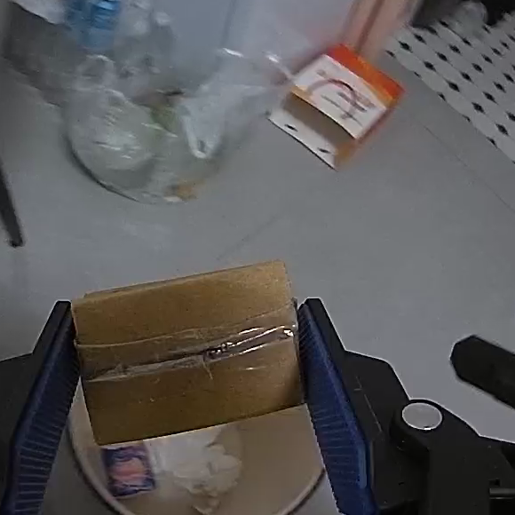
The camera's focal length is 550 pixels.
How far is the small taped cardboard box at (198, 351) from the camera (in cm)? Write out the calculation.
Real span ≈ 4.4 cm
Endpoints: (81, 372), (295, 335)
Apparent span = sqrt((295 - 81)^2 + (372 - 335)^2) = 217 px
Depth = focal length * real span / apparent span = 550 * 4.4 / 217 = 11.2 cm
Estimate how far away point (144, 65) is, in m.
1.060
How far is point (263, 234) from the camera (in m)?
1.063
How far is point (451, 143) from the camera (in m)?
1.332
